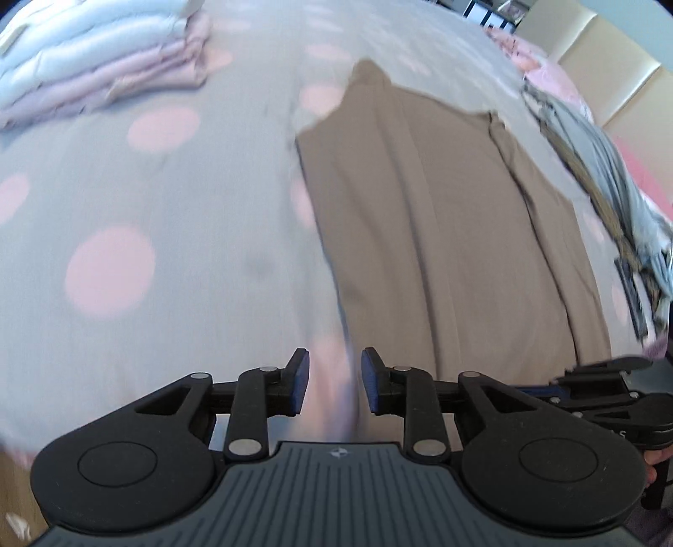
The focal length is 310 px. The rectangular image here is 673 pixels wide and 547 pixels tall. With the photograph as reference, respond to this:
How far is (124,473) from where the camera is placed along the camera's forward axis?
0.132 ft

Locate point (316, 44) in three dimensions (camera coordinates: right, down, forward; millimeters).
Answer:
(-35, -375, 398)

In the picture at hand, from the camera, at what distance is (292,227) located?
237 millimetres

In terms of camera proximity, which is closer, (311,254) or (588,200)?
(311,254)

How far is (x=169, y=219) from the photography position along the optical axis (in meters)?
0.21

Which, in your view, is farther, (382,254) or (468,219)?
(468,219)

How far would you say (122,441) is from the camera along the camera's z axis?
0.05m

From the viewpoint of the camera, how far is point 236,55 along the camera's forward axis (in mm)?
327

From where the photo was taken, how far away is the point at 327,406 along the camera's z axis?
7.39 inches

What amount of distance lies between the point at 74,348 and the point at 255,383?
16.4 centimetres

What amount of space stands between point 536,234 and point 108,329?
1.464 ft

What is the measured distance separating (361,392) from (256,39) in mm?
491

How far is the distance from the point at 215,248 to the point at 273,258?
0.04m

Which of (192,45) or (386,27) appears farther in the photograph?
(386,27)

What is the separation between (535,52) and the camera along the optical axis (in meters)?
0.98

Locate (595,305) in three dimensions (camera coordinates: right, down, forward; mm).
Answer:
(348, 35, 316)

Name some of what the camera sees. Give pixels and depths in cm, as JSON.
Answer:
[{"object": "smooth taupe garment", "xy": [442, 235], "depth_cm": 27.6}, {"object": "pink-dotted grey bedspread", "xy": [168, 202], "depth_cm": 21.4}]

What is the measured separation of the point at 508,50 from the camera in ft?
3.40
